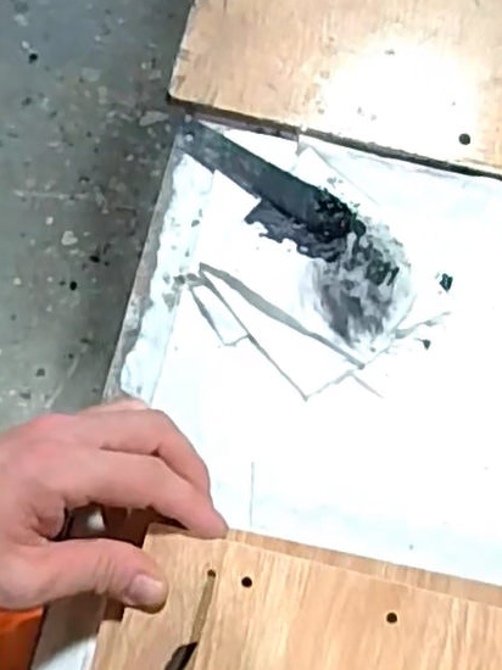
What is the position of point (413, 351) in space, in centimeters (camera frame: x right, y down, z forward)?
(8.0, 0.8, 39.2)

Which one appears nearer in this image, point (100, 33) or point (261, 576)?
point (261, 576)

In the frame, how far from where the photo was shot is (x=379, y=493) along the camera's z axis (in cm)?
38.3

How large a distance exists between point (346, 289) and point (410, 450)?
85mm

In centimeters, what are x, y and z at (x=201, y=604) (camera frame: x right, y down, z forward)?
(-2.1, 11.5, 34.6)

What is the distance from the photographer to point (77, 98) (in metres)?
1.321

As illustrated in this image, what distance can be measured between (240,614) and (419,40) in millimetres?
304

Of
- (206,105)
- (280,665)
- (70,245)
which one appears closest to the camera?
(280,665)

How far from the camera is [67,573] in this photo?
12.83 inches

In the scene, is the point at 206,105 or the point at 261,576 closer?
the point at 261,576

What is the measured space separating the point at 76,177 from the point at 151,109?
163mm

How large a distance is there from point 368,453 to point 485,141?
0.173 meters

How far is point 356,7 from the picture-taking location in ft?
1.416

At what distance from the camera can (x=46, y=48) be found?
52.33 inches

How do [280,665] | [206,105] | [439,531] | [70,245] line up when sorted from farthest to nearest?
[70,245] > [206,105] > [439,531] > [280,665]

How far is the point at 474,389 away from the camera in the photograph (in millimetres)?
390

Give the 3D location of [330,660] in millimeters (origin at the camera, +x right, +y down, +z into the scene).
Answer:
(33, 136, 336)

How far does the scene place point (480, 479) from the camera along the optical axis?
38.4cm

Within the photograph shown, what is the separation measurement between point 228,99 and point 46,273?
0.896 metres

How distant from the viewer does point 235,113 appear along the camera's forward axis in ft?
1.388

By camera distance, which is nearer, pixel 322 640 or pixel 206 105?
pixel 322 640

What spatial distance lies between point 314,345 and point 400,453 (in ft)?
0.220

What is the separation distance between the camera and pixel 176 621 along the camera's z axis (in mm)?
342
